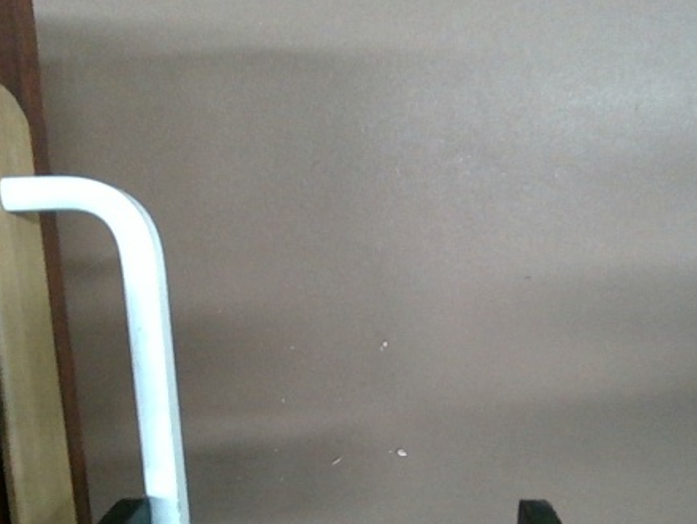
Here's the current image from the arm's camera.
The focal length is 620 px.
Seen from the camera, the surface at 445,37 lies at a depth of 0.286 metres.
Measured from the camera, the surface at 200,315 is 0.289 metres away.
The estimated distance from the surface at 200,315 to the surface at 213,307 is 0.007 metres.
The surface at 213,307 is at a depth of 0.289 metres.
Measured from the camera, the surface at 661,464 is 0.298 metres away.
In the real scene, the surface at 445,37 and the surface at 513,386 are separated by 0.167 metres, point to point.
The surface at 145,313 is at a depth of 0.138 metres.
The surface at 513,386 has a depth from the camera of 0.294 metres.
